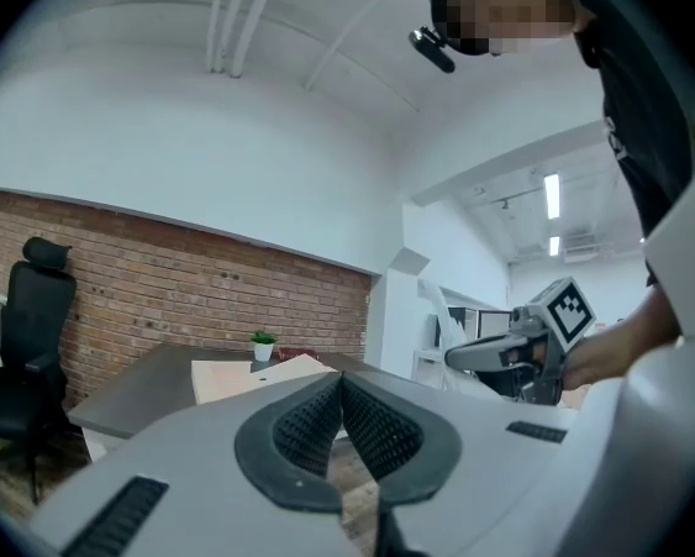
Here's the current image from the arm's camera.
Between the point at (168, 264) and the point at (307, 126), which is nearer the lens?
The point at (168, 264) sits closer.

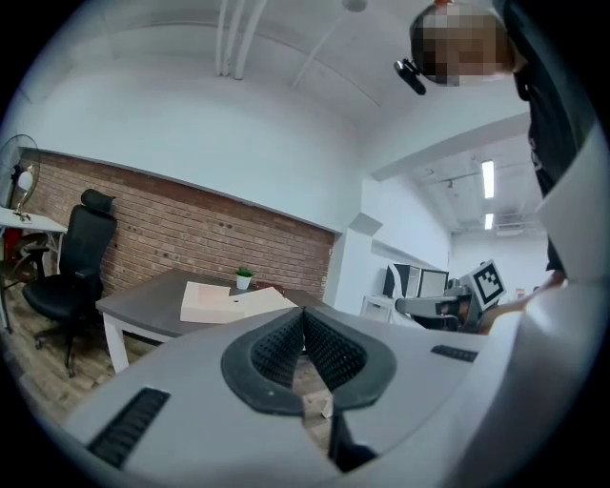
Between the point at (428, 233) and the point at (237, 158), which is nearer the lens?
The point at (237, 158) sits closer.

